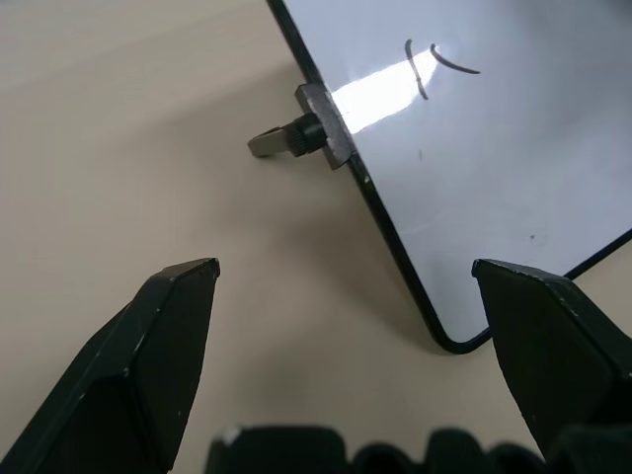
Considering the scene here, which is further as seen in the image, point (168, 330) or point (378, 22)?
point (378, 22)

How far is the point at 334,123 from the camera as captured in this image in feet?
0.458

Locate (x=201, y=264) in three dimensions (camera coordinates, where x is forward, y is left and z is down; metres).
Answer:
(0.093, 0.027, 0.006)

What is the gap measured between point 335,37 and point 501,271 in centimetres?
10.1

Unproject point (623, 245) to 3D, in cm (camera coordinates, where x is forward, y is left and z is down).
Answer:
(17.1, -13.7, 0.3)

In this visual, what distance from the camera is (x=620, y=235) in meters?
0.168

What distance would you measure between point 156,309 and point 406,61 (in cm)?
12.9

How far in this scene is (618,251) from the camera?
0.176 metres

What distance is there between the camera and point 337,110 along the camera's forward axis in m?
0.141

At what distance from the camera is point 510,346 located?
0.284 ft

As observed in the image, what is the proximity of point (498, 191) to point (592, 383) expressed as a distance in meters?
0.105

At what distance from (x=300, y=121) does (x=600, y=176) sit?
133 millimetres

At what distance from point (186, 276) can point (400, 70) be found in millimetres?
114

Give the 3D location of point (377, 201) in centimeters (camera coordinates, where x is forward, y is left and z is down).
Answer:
(14.4, -2.3, -1.4)

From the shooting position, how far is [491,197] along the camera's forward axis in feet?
0.504

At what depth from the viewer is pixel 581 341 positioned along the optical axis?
65mm

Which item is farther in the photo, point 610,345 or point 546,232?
point 546,232

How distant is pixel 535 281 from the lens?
0.255 feet

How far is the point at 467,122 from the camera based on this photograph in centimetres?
15.3

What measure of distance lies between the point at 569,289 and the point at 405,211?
0.076 m
